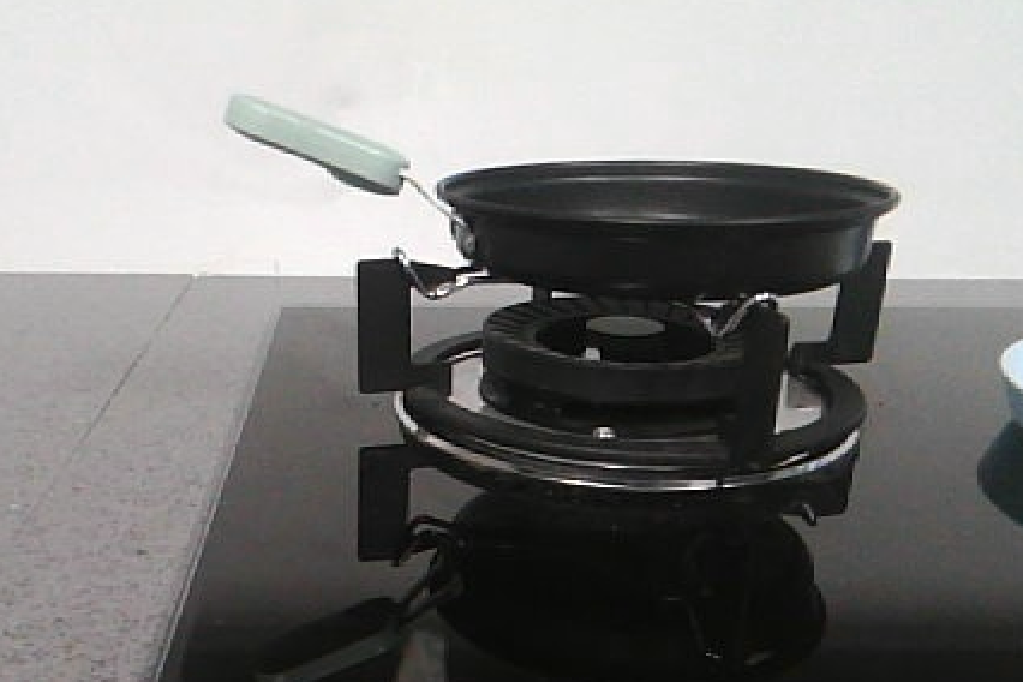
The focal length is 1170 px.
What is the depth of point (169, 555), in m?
0.356
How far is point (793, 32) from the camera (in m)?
0.667
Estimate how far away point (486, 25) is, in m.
0.664
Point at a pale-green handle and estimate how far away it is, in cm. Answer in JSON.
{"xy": [318, 140], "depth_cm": 39.4}
